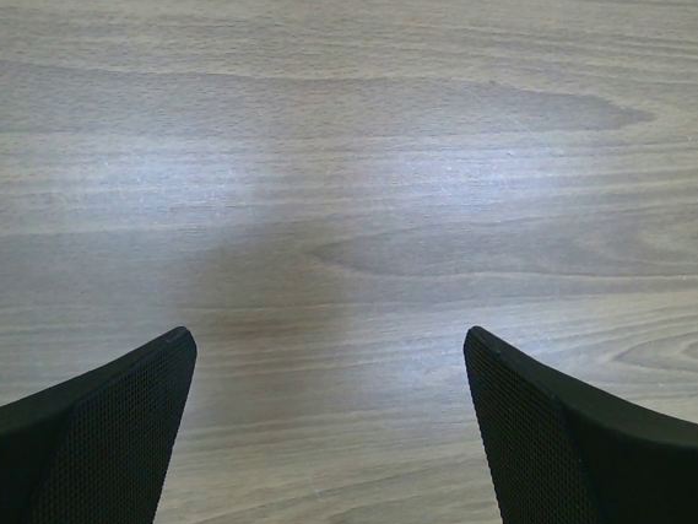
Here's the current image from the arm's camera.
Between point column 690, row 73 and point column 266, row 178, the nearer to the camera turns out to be point column 266, row 178.
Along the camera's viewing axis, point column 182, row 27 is 21 cm out.
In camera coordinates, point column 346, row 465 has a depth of 24 cm.
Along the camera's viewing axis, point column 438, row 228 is 24 cm out.
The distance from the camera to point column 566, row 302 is 25 cm.
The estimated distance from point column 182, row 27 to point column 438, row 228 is 15 cm.
